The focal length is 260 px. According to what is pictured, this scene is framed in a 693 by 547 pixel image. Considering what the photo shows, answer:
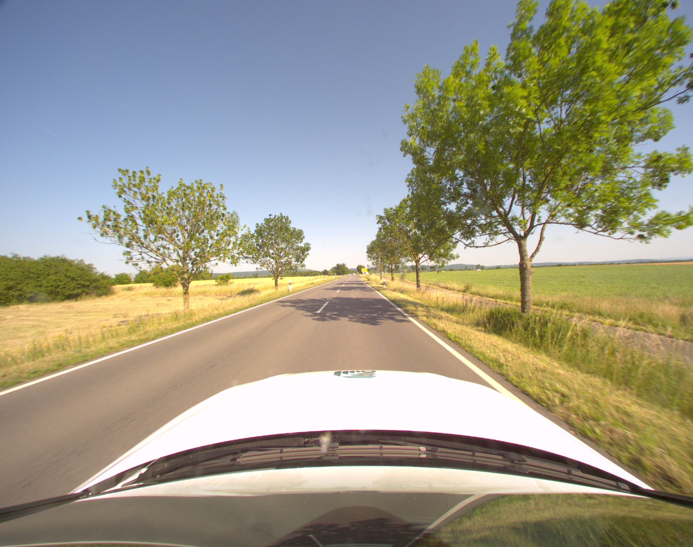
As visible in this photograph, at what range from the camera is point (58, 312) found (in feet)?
85.4

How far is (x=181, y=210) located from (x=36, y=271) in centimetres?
4195

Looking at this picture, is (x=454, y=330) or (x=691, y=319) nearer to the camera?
(x=454, y=330)

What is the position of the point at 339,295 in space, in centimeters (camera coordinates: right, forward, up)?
(-88, 1898, -166)

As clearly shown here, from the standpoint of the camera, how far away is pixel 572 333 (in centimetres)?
629

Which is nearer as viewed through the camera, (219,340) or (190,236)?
(219,340)

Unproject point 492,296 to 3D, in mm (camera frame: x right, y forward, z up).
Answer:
(10967, 20214, -1856)

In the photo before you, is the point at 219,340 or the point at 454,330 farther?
the point at 454,330

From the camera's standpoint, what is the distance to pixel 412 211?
860cm

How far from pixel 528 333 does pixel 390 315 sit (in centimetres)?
412

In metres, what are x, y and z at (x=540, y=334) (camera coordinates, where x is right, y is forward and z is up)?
(4.85, 6.64, -1.59)

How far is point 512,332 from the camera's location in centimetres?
710

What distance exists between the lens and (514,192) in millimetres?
6961

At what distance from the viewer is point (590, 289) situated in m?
22.3

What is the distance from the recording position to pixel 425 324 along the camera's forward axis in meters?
7.62

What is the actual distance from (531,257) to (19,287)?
184ft

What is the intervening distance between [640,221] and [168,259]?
1554cm

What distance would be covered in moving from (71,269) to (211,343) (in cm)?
4935

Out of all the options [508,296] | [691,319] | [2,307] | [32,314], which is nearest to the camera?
[691,319]

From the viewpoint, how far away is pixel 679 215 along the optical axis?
4.87 m

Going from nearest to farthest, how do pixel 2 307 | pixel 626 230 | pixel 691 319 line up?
pixel 626 230 < pixel 691 319 < pixel 2 307

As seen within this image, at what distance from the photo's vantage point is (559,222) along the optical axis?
6.89m

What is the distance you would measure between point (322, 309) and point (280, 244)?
17.3 metres
